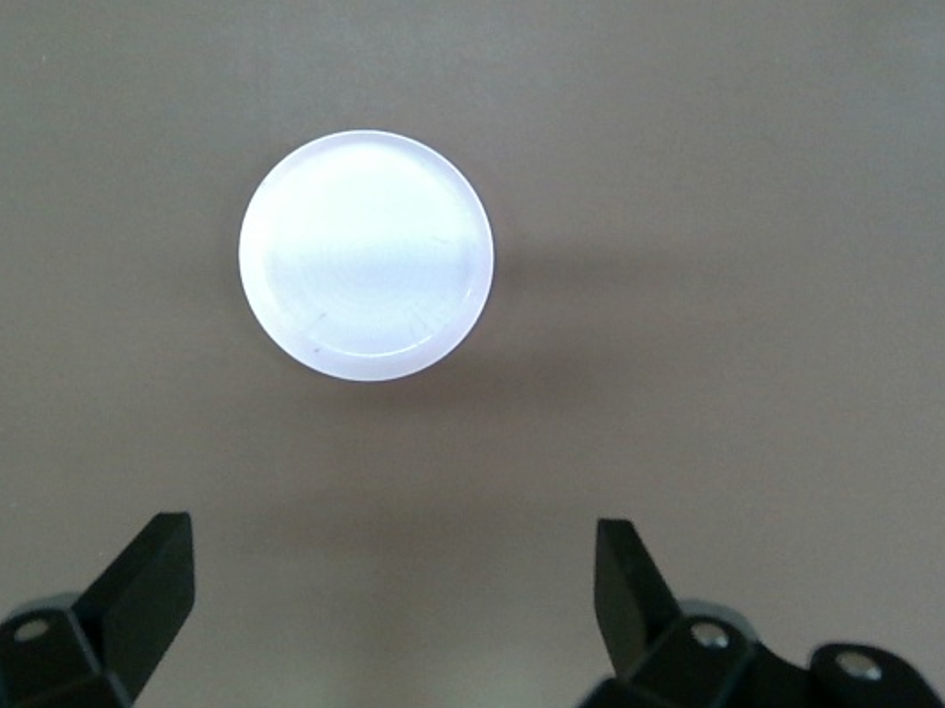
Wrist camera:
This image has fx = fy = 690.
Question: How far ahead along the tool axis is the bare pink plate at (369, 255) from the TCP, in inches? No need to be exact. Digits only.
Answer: 14

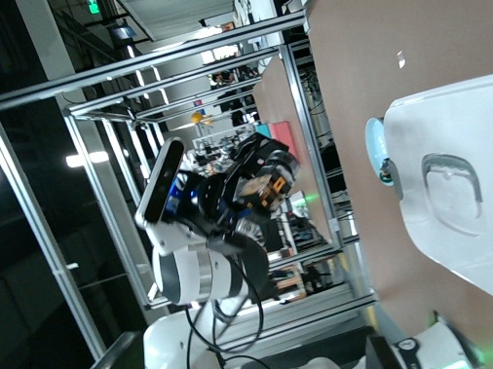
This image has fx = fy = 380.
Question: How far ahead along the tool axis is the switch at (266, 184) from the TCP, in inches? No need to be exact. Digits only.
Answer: 13

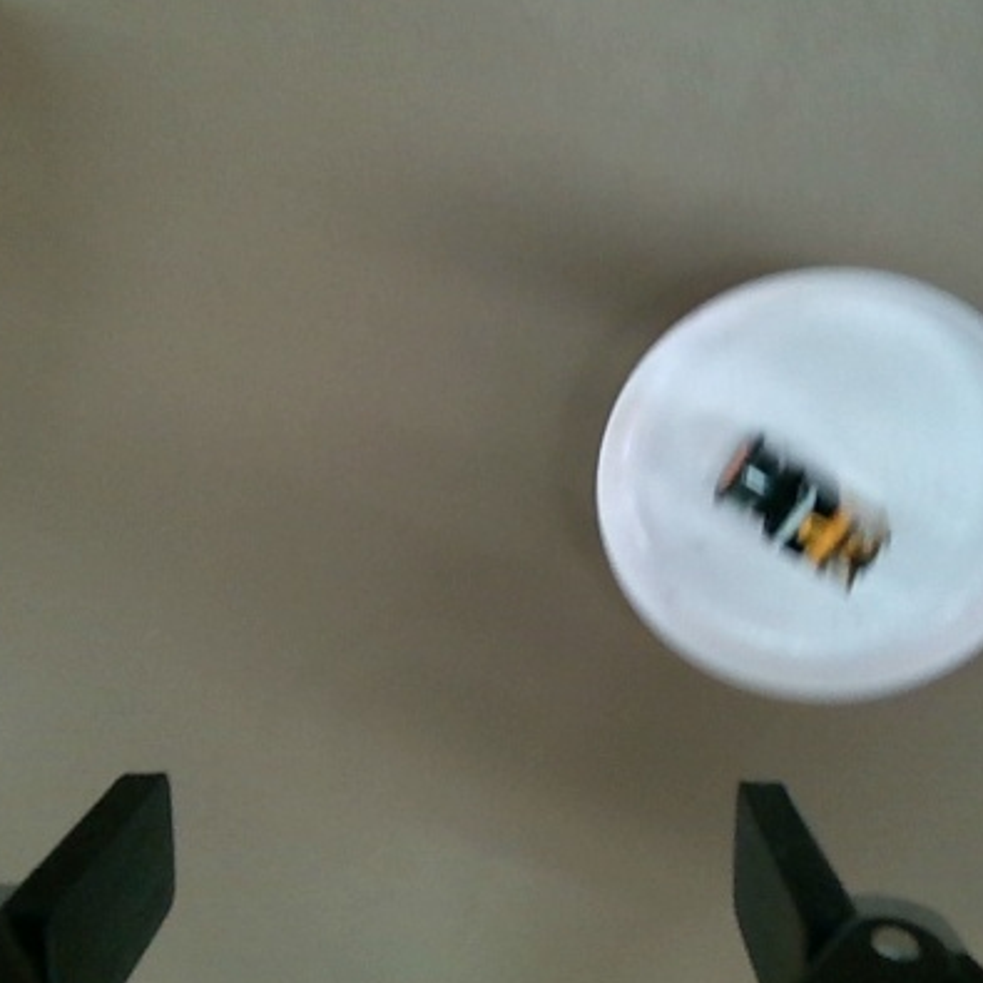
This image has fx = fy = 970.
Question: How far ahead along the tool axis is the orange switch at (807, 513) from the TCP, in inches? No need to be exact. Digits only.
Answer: 9

